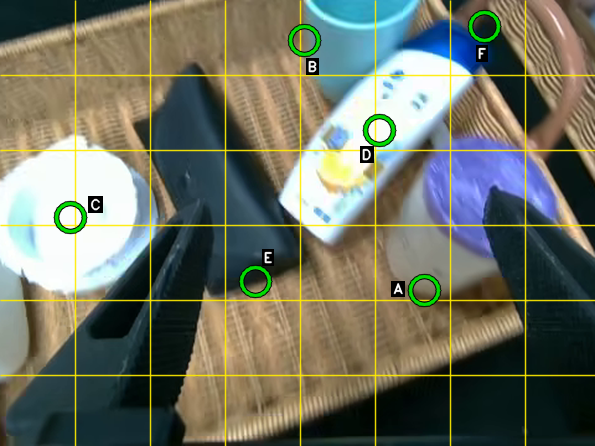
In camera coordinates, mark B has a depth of 35.9 cm.
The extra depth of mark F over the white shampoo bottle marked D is 12.5 cm.
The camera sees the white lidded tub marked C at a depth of 29.3 cm.
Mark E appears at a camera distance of 29.0 cm.
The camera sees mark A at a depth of 26.7 cm.
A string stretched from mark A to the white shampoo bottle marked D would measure 11.1 cm.
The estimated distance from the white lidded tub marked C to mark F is 38.7 cm.
